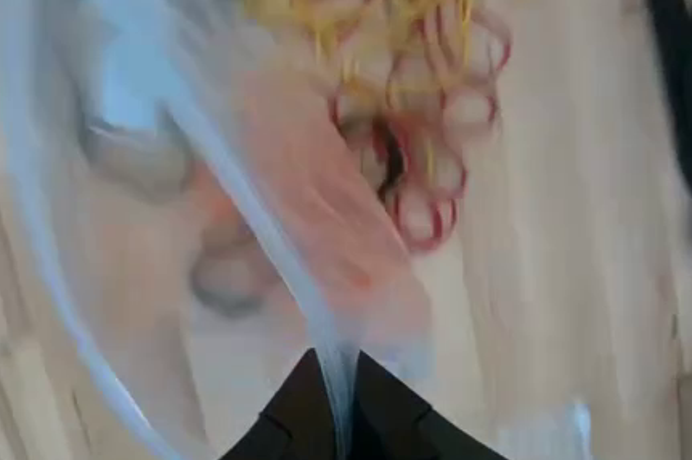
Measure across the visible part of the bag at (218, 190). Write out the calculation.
True size ≈ 19.8 cm
Edge pixels: (43, 278), (338, 131)
Apparent size = √((338 - 43)² + (278 - 131)²) = 330 px
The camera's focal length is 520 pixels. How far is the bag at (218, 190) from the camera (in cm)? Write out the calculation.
Depth = focal length · true size / apparent size = 520 · 19.8 / 330 = 31.2 cm
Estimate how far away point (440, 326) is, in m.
0.33
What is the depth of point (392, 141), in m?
0.31
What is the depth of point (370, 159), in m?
0.31
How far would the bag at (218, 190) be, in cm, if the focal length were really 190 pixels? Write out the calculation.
Depth = focal length · true size / apparent size = 190 · 19.8 / 330 = 11.4 cm
